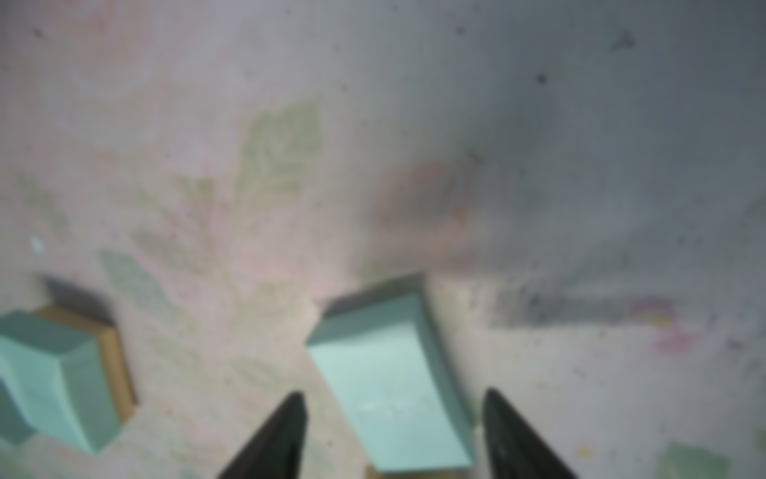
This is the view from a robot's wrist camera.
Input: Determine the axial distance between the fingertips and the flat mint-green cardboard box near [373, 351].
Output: 17 mm
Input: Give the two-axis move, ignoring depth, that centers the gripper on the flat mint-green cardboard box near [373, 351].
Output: left: 6 mm; up: 4 mm
